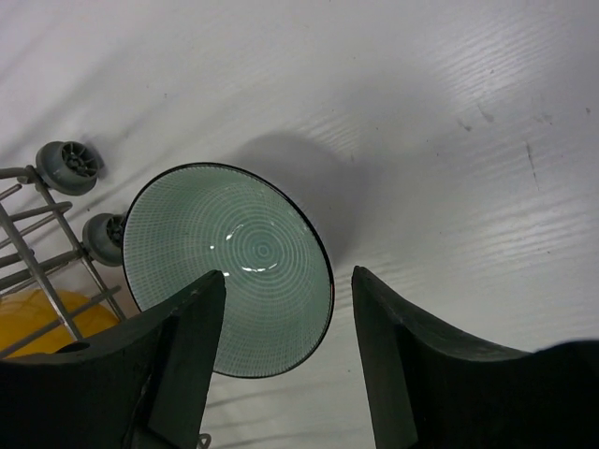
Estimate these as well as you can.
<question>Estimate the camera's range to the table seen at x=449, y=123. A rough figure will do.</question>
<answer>18 centimetres</answer>
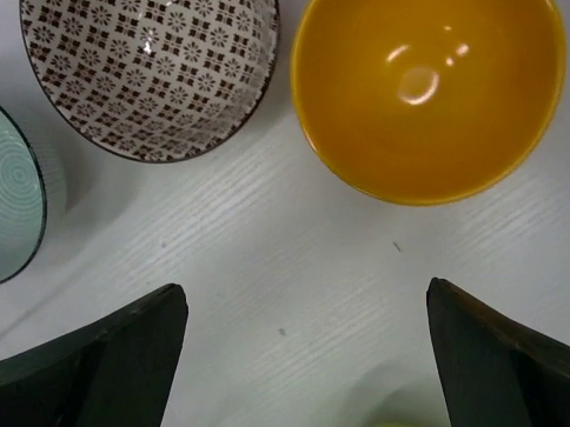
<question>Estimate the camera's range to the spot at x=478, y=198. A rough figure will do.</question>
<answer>25 centimetres</answer>
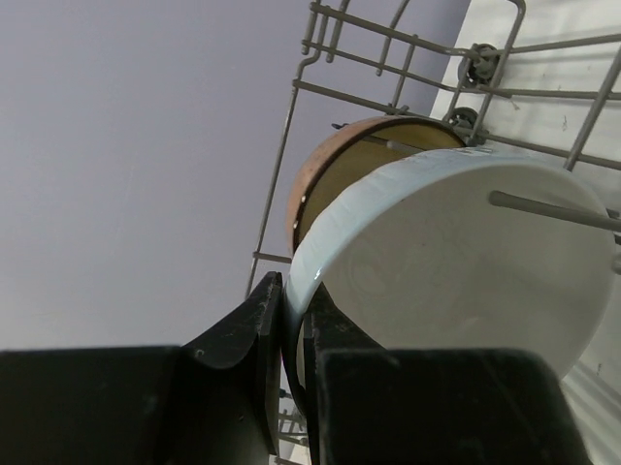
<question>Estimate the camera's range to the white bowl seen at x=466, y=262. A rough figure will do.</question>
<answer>16 centimetres</answer>
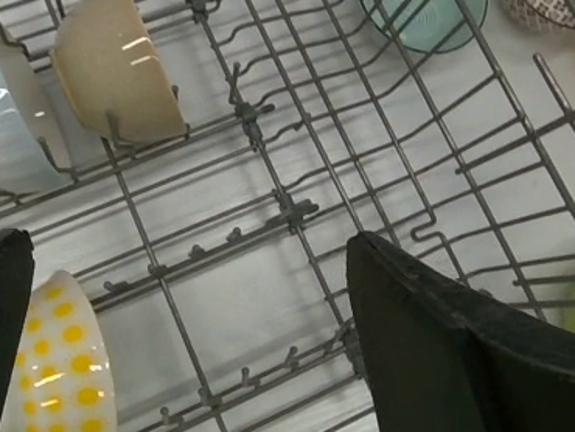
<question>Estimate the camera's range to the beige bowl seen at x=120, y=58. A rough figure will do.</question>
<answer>36 centimetres</answer>
